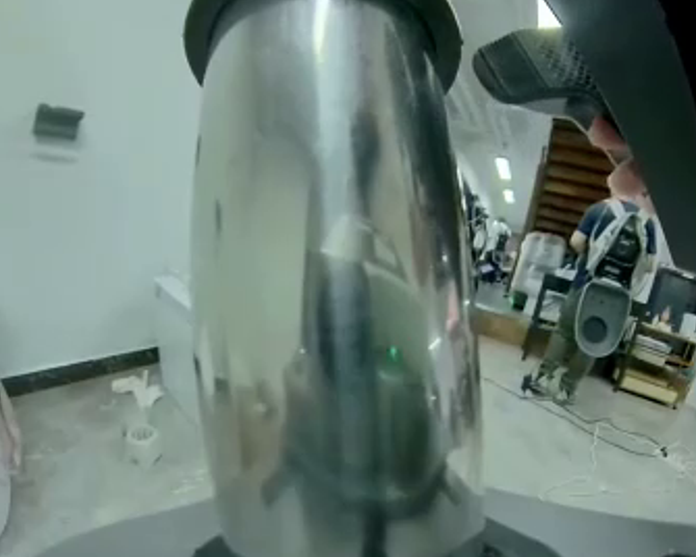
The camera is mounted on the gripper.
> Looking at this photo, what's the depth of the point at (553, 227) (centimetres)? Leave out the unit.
404
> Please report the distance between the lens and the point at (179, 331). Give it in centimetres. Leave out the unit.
107
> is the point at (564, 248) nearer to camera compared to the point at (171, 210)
no
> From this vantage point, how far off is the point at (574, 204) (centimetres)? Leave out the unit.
372
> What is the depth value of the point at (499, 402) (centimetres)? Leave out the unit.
173
